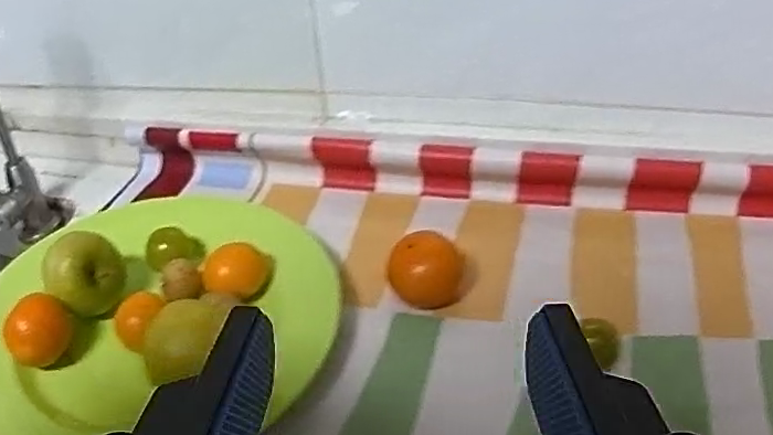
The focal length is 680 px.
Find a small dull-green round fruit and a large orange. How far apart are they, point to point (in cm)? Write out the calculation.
Small dull-green round fruit: pixel (166, 244), depth ≈ 37.9 cm
Large orange: pixel (423, 268), depth ≈ 34.7 cm
Offset in the image plane ≈ 14.9 cm
Depth offset = 37.9 - 34.7 = 3.2 cm
Total distance = sqrt(offset in the image plane^2 + depth offset^2) = sqrt(14.9^2 + 3.2^2) = 15.2 cm
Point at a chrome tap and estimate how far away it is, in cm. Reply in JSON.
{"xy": [24, 209], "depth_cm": 45.1}
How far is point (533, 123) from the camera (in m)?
0.432
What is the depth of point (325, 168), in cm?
46.8
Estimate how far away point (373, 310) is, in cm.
36.0
